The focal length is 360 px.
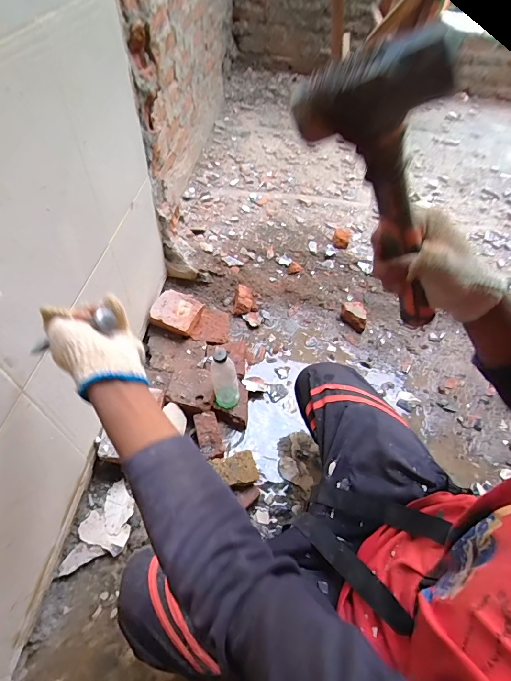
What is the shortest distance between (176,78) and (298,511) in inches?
53.99

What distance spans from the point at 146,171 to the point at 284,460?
2.433 ft

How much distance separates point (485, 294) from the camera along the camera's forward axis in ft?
1.138

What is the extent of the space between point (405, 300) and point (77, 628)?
0.767 metres

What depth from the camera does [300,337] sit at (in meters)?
1.054

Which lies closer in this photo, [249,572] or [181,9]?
[249,572]

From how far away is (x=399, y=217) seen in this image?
12.14 inches

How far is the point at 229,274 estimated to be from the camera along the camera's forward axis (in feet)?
3.698

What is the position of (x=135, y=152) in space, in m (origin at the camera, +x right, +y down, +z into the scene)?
(-0.256, -0.401, 0.764)

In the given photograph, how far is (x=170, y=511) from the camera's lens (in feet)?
0.949

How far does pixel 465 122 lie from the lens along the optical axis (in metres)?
1.786

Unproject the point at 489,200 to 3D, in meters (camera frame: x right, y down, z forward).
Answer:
(0.953, -0.571, 1.457)

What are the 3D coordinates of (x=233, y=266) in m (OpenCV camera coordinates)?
(-0.071, -0.236, 1.141)

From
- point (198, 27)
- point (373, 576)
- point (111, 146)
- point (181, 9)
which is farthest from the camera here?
point (198, 27)

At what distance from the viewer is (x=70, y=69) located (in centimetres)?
50.0

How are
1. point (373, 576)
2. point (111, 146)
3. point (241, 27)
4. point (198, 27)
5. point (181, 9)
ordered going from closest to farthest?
1. point (373, 576)
2. point (111, 146)
3. point (181, 9)
4. point (198, 27)
5. point (241, 27)

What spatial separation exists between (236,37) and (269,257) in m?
1.468

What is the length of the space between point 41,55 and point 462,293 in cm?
56.3

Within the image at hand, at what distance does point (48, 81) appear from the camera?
460 millimetres

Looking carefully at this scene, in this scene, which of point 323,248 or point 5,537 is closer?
point 5,537

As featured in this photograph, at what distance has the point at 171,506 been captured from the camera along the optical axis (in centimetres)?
29.1

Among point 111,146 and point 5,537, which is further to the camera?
point 111,146

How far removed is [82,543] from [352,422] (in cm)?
57.3
